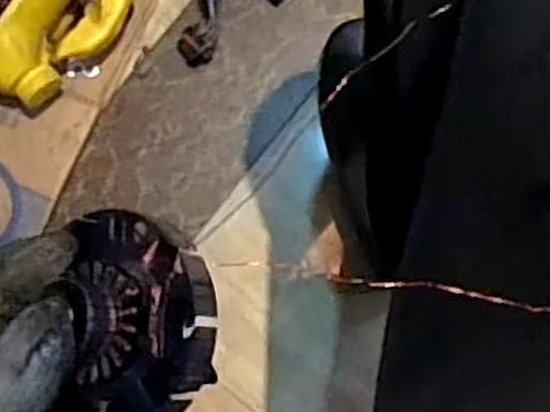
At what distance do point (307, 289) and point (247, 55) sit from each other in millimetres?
236

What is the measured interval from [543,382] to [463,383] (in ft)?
0.12

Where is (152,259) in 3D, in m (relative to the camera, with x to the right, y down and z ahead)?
(-0.042, 0.018, 0.283)

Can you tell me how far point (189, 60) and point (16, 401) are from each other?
0.59m

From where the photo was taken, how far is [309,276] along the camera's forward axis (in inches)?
31.33

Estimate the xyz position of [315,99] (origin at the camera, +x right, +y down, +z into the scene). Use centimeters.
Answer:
(3.9, -10.4, 80.3)

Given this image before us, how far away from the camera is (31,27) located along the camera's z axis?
0.74 meters

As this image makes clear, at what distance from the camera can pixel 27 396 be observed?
253 mm

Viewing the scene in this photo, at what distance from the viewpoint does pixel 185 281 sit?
0.902 ft

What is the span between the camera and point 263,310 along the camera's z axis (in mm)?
787

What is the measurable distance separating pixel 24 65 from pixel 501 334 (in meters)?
0.52

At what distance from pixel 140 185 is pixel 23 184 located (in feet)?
0.38

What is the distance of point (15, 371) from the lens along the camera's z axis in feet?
0.83

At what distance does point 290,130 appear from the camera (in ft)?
2.62

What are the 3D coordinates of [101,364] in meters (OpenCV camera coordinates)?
(-0.057, 0.052, 0.278)

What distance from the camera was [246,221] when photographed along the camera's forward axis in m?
0.79

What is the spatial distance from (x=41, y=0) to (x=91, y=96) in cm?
10.9

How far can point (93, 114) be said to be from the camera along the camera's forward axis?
2.667 feet
